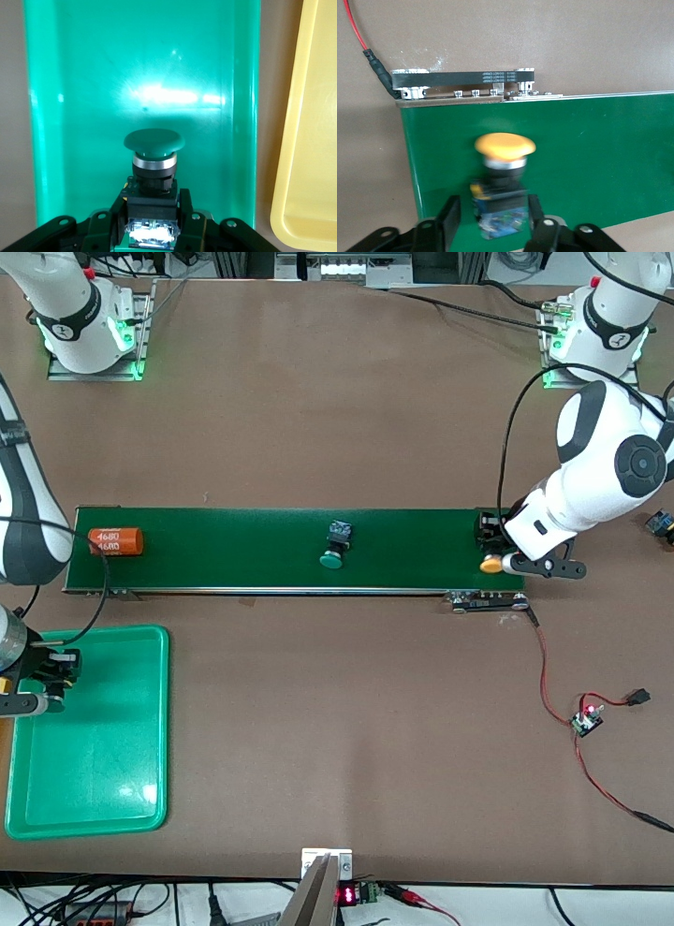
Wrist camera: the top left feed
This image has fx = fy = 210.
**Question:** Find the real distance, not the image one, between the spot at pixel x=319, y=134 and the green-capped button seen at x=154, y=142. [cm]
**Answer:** 21.4 cm

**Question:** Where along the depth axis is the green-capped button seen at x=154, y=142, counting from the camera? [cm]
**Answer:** About 14.4 cm from the camera.

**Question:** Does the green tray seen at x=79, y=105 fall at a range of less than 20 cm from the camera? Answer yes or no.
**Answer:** No

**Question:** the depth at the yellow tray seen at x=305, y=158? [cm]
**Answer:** The yellow tray seen at x=305, y=158 sits about 24.3 cm away.

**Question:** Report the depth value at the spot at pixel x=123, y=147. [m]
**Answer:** I'd say 0.249 m.

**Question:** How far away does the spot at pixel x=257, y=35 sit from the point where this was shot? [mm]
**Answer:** 215 mm or so.

